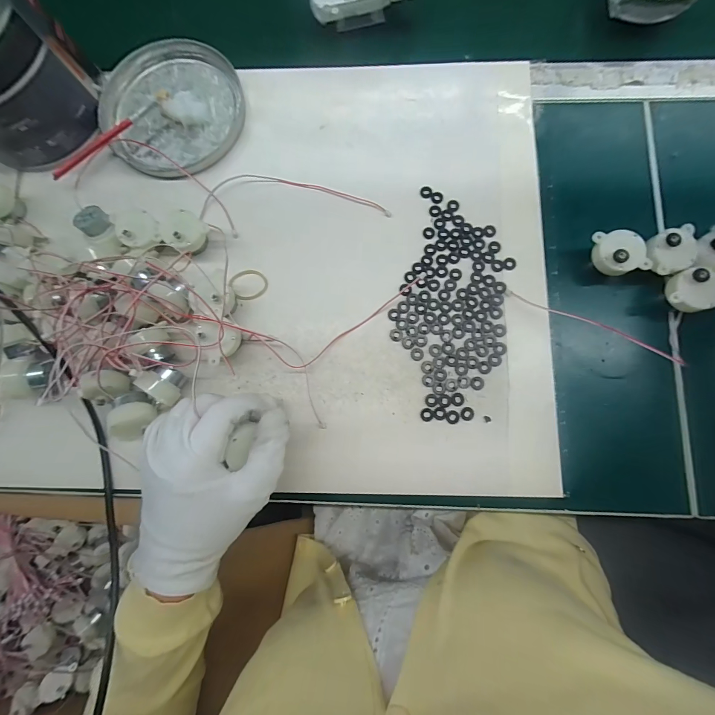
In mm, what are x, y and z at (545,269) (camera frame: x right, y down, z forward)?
(157, -73, 273)

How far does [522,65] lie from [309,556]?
511mm

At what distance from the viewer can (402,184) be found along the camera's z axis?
0.955 feet

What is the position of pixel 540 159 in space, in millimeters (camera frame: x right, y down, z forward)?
(161, -174, 286)

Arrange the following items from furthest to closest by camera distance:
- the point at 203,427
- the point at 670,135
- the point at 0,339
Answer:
the point at 670,135, the point at 0,339, the point at 203,427

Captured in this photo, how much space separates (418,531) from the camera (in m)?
0.297

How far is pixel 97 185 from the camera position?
11.31 inches

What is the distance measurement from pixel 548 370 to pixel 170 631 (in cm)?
33.3

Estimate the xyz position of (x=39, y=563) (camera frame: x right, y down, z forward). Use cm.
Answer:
(-41.9, 27.1, 44.6)

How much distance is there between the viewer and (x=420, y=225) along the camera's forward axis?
28.4 cm

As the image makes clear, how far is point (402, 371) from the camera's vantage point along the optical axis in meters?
0.270

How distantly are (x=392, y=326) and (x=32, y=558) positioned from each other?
56.9 cm

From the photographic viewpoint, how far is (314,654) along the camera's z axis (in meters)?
0.206

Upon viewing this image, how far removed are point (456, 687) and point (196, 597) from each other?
0.606 feet

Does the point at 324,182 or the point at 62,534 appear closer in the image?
the point at 324,182

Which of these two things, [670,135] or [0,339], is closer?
[0,339]

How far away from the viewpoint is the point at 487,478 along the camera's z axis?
253mm

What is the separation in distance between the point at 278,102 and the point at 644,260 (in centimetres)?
33.6

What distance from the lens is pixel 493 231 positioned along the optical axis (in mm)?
279

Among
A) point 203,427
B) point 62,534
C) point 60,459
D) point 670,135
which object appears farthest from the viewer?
point 62,534

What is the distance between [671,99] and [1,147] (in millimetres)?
588

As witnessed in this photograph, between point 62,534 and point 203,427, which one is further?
point 62,534

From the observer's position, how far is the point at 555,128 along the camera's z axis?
0.290 meters
